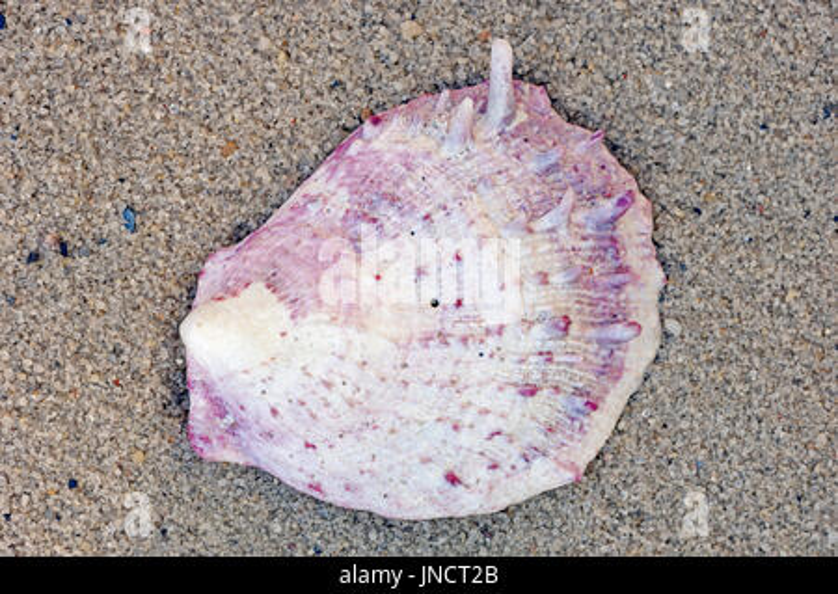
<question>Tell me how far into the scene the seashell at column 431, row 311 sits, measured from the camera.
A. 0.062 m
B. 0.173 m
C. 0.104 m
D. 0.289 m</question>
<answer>B.</answer>
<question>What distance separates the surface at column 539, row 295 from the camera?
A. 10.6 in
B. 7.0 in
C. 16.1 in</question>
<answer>B.</answer>
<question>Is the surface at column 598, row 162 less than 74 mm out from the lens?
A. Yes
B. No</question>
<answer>B.</answer>
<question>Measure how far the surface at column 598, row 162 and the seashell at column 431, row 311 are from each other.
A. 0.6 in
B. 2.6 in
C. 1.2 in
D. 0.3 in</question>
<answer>C.</answer>
